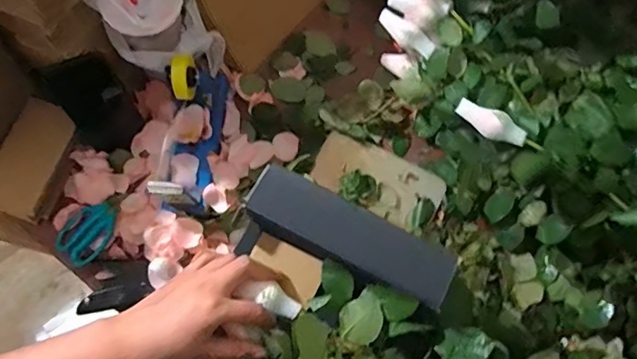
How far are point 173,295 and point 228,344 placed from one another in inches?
2.70

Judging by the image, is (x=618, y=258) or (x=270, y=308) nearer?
(x=270, y=308)

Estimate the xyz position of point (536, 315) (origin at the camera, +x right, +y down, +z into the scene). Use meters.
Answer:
(0.276, 0.172, 0.608)

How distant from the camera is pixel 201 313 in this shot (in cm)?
42.6

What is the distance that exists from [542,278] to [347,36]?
44.6 centimetres

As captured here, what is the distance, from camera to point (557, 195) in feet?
1.966

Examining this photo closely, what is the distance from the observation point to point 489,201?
2.135 feet

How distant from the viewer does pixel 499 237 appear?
25.50 inches

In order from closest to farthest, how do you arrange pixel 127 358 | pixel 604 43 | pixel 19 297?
pixel 127 358, pixel 604 43, pixel 19 297

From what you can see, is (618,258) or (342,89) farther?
(342,89)

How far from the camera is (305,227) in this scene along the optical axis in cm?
49.3

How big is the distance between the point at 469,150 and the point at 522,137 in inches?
3.71

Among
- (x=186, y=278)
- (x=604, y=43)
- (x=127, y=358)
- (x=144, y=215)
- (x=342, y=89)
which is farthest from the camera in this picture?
(x=342, y=89)

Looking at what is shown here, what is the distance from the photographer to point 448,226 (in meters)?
0.645

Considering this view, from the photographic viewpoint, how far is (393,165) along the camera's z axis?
2.182 ft

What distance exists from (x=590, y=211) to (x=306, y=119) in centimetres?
38.2

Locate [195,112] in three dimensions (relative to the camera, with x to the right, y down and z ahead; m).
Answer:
(-0.165, -0.091, 0.648)

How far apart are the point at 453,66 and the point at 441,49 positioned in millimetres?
28

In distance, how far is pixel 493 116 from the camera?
592 mm

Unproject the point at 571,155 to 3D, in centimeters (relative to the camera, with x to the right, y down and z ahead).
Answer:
(30.4, -2.8, 57.7)

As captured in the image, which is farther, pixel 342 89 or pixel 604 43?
pixel 342 89

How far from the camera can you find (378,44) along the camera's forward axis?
0.744 metres

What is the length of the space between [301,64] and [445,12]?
0.224m
